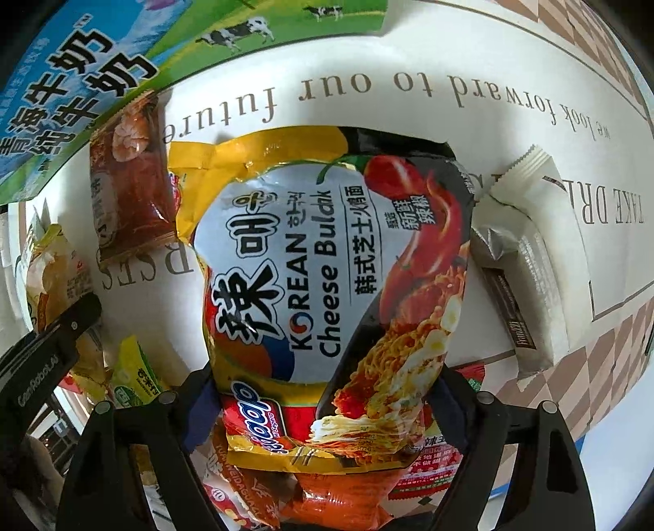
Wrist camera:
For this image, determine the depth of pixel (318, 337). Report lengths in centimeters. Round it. Close to 7 centimeters.
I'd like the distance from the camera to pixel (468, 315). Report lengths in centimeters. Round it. 12 centimeters, roughly.
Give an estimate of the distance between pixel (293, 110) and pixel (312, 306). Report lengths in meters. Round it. 0.09 meters or so.
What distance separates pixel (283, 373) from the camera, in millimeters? Looks like 71 millimeters.
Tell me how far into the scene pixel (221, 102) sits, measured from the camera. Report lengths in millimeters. Its depth is about 97 millimeters.
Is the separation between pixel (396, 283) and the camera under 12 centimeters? Yes.
